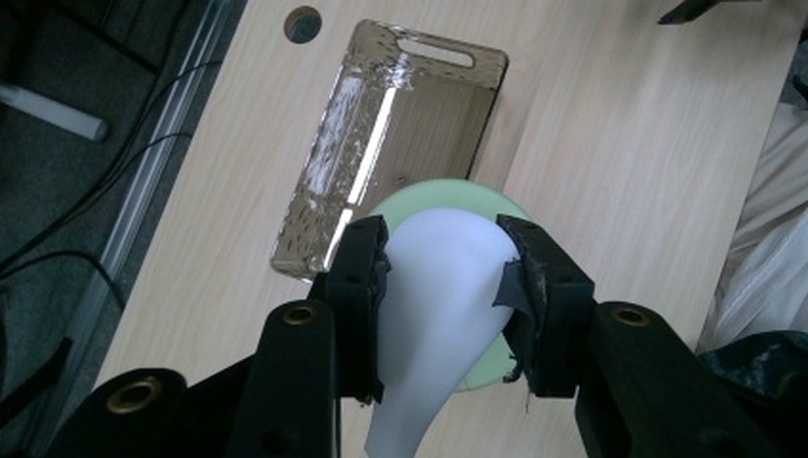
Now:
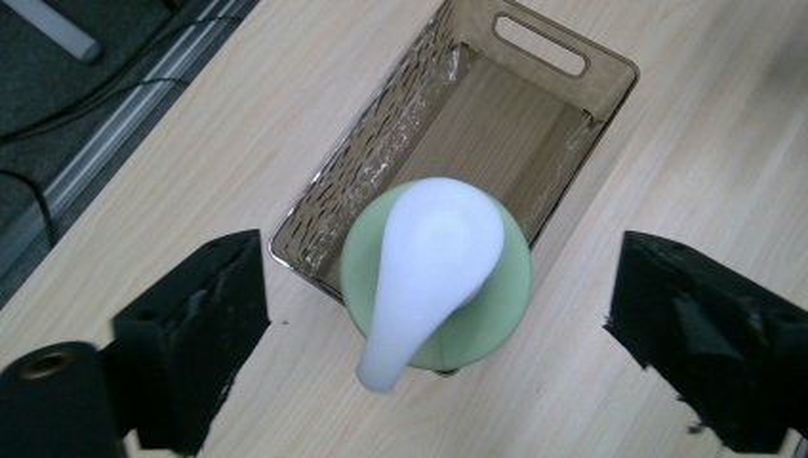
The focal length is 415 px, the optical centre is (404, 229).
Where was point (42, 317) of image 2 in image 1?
[135, 354]
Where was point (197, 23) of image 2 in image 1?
[179, 78]
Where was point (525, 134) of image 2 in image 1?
[448, 121]
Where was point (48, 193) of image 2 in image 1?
[103, 260]
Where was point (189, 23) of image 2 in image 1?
[173, 80]
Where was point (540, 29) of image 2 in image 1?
[428, 42]
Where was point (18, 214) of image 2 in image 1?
[85, 284]
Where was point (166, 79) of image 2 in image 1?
[168, 135]
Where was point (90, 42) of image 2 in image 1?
[97, 123]
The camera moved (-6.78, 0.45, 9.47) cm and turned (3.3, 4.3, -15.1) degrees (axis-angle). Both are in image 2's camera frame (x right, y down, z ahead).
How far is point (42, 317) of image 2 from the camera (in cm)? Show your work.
Match in image 1: (135, 354)
Lens distortion: small
Corrected for the turn = (135, 354) rotated by (-3.3, -4.3, 15.1) degrees = (55, 303)
Disparity in y = 303 - 317 = -14 px
Pixels from centre = 303 - 229 = 74 px
Depth = (focal length × move down - pixels from centre × move ahead) / disparity = (415 × 0.45 - 74 × 9.47) / (-14) = (186.75 - 700.78) / (-14) = -514.03 / (-14) = 36.7 cm
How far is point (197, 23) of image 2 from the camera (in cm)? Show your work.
Match in image 1: (179, 78)
Lens distortion: small
Corrected for the turn = (179, 78) rotated by (-3.3, -4.3, 15.1) degrees = (189, 41)
Disparity in y = 41 - 23 = 18 px
Pixels from centre = 41 - 229 = -188 px
Depth = (focal length × move down - pixels from centre × move ahead) / disparity = (415 × 0.45 - (-188) × 9.47) / 18 = (186.75 - (-1780.36)) / 18 = 1967.11 / 18 = 109.3 cm
